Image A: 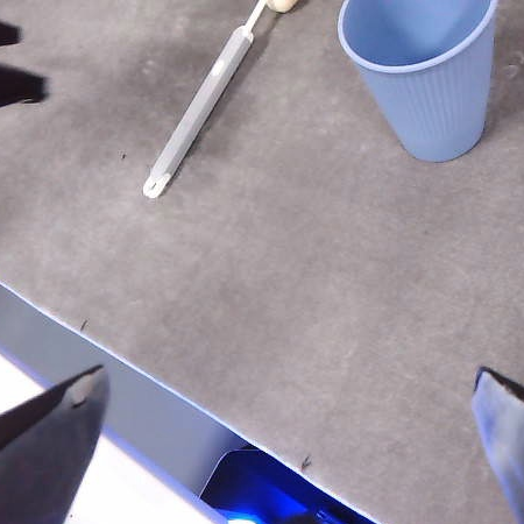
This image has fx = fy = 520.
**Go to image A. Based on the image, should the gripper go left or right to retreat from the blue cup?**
left

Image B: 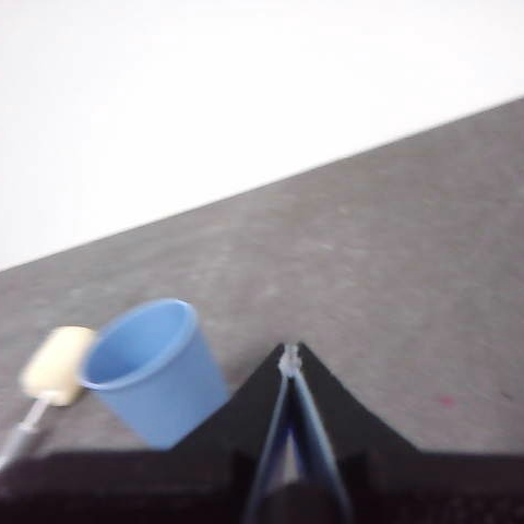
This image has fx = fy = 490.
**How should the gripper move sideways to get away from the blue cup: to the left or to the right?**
right

